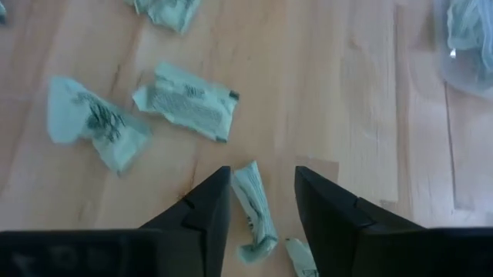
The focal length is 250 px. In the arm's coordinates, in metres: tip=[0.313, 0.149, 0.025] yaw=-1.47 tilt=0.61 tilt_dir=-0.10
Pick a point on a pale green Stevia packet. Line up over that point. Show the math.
Pale green Stevia packet: pixel (247, 185)
Going straight down, the gripper lands at: (256, 183)
Offset right in the picture ≈ -0.005 m
Offset up in the picture ≈ 0.000 m
Picture right, in the arm's axes = (cos(yaw), sin(yaw)) = (cos(-1.47), sin(-1.47)) = (0.101, -0.995)
Picture up, in the arm's axes = (-sin(yaw), cos(yaw)) = (0.995, 0.101)
Move = offset right · picture right + offset up · picture up = -0.005 · (0.101, -0.995) + 0.000 · (0.995, 0.101) = (-0.001, 0.005) m
Target = tip + move = (0.313, 0.149) + (-0.001, 0.005) = (0.312, 0.154) m
Distance to move = √((-0.001)² + 0.005²) = 0.005 m
Lined up already (within 0.02 m)? 0.005 < 0.02, so yes
